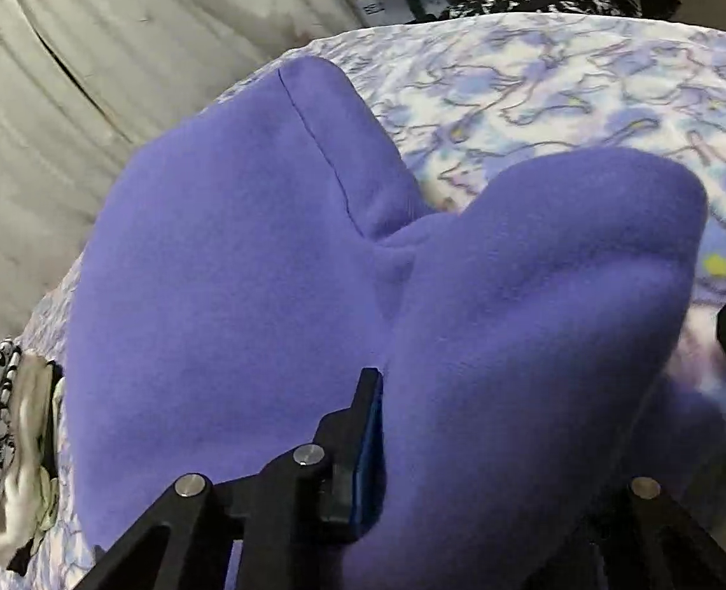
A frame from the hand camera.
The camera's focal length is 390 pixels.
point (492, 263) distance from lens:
58 mm
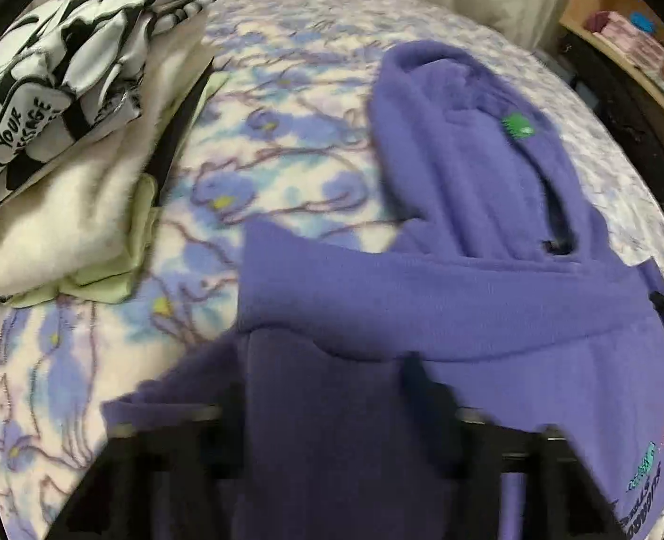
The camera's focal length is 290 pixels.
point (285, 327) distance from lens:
110 mm
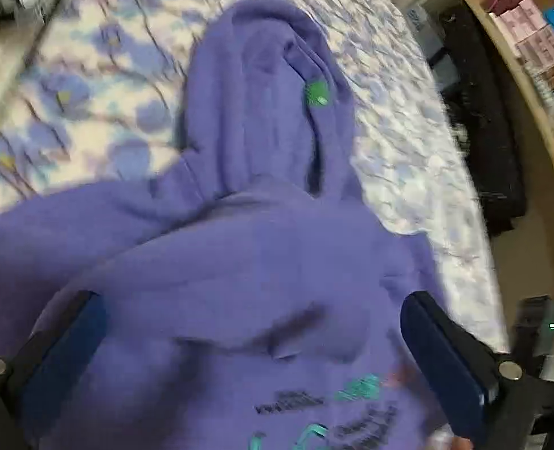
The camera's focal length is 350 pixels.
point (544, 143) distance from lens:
910 mm
